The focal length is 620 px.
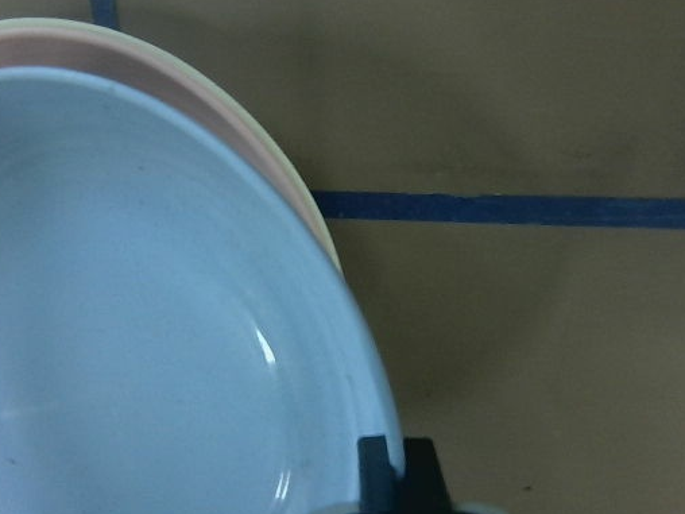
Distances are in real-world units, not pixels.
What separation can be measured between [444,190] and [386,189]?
0.063ft

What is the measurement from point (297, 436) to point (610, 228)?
0.116 m

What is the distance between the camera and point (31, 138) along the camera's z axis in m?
0.175

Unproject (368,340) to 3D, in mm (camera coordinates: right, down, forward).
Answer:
(7, 21, 156)

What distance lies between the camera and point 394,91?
0.647 ft

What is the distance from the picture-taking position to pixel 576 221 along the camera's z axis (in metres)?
0.197

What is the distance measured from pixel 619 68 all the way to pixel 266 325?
0.421 feet

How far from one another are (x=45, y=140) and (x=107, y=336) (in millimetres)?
61

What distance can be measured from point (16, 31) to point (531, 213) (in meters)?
0.158

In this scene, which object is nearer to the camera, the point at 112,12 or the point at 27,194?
the point at 27,194

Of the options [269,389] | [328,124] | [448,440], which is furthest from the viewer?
[448,440]

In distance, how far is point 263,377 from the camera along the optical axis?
18.4cm

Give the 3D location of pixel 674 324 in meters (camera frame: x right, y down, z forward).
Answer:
(0.108, 0.022, 0.200)

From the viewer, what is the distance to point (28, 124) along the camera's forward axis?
0.171 meters

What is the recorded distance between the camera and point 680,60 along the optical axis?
178 millimetres

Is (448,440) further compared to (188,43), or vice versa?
(448,440)

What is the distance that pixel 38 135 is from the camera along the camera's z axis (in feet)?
0.570

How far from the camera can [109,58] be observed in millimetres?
163

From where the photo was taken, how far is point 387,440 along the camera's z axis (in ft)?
0.498

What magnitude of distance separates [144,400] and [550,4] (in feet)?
0.562

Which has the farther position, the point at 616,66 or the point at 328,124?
the point at 328,124

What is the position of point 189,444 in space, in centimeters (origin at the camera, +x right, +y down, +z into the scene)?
(-4.7, 5.8, 19.4)

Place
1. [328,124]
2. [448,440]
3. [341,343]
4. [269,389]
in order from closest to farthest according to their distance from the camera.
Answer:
1. [341,343]
2. [269,389]
3. [328,124]
4. [448,440]
